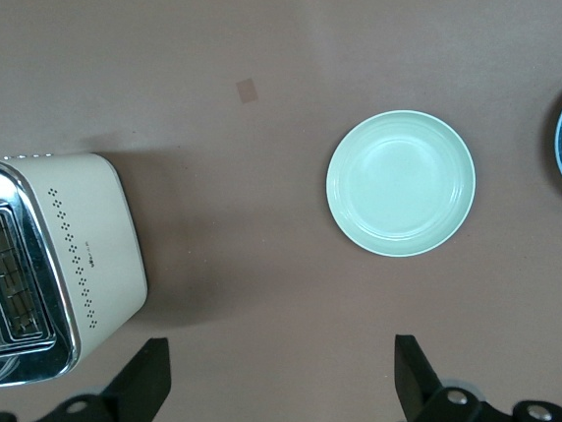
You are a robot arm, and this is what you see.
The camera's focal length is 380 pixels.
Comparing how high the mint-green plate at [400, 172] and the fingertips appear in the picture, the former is higher.
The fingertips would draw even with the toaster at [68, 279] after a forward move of 24 cm.
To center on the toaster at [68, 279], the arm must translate left.
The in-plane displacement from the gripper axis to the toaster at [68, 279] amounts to 25 cm to the left and 5 cm down.
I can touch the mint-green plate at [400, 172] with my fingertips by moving 14 cm to the right, 7 cm up and 37 cm forward.
